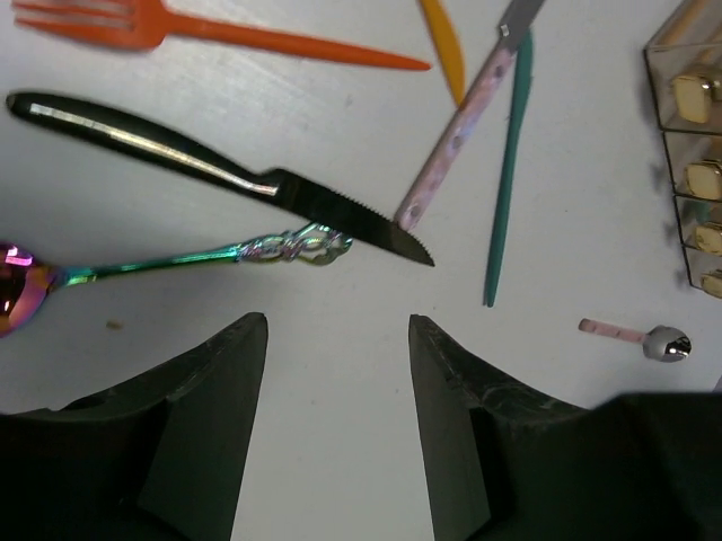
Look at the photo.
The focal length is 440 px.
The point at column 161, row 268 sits 0.20 m from the camera.
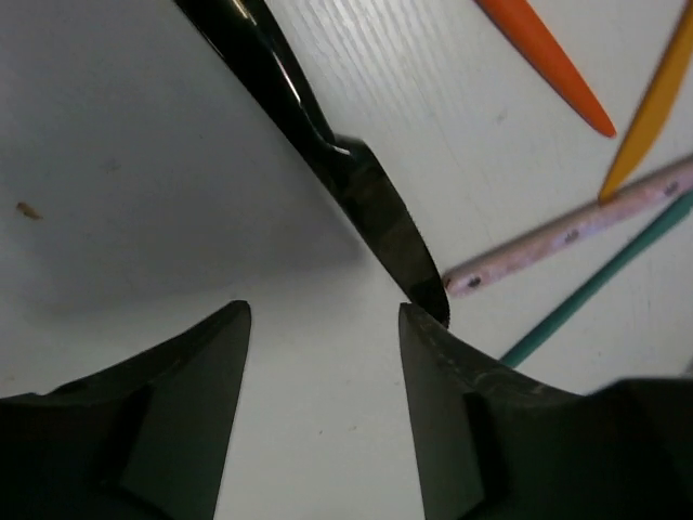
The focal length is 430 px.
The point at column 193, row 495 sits 0.09 m from the camera.
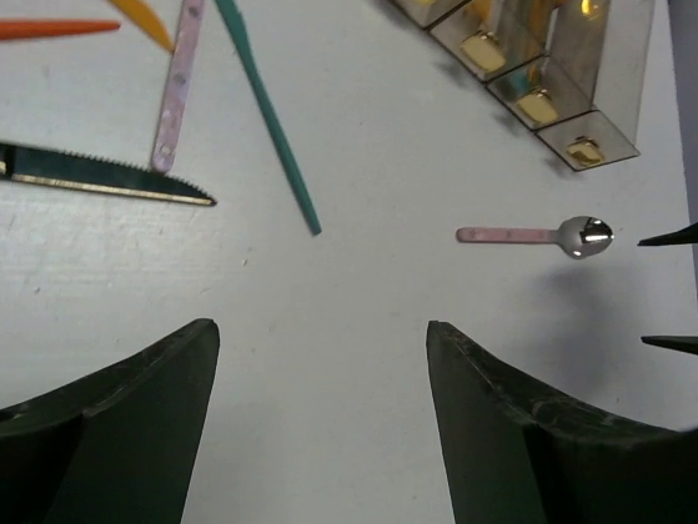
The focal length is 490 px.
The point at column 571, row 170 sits 0.53 m from the camera.
